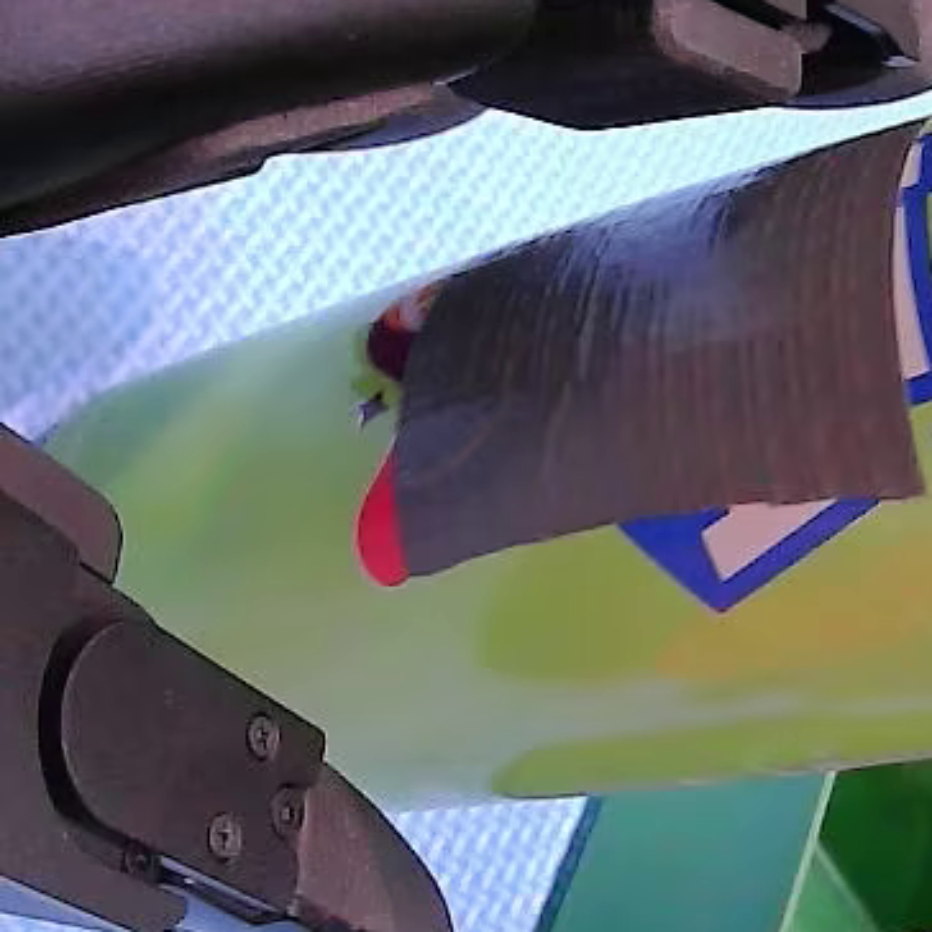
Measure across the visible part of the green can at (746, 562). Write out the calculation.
Actual size ~ 5.4 cm
Edge pixels: (656, 201), (798, 768)
Apparent size = sqrt((798 - 656)**2 + (768 - 201)**2) = 585 px
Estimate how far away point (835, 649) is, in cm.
14.2
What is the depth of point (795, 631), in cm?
14.2
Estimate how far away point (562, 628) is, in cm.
15.2
